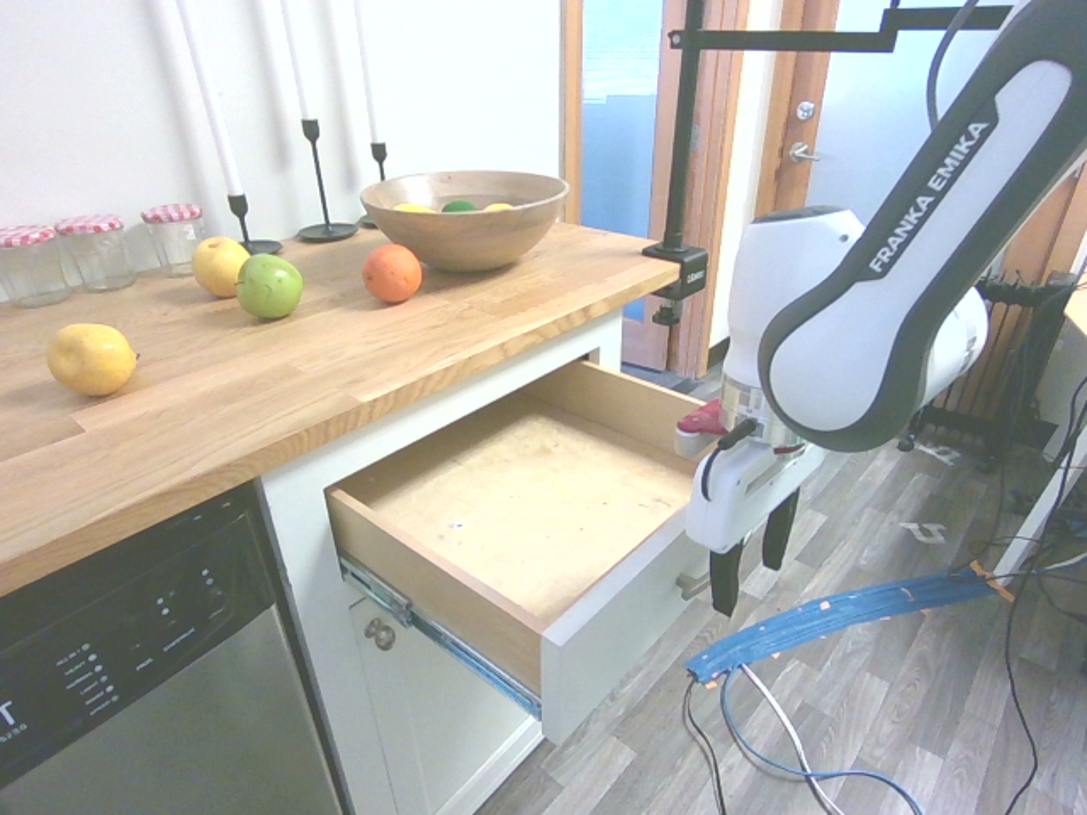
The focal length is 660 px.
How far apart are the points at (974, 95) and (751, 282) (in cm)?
19.0
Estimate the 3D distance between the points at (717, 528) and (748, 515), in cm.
4.1
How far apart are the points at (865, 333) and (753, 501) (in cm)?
20.8
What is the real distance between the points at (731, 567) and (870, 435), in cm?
22.0
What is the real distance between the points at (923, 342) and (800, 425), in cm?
8.2
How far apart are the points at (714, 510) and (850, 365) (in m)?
0.177
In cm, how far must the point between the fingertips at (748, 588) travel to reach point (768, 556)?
4.3
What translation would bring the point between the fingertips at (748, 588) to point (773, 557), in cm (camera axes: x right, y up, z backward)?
3.0, 2.5, -1.8
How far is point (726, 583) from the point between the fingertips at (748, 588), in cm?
6.6
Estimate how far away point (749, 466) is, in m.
0.514
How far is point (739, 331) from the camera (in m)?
0.513
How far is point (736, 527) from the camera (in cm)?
52.5
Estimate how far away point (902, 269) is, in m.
0.351
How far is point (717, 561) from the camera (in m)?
0.575
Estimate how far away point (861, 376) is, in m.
0.369
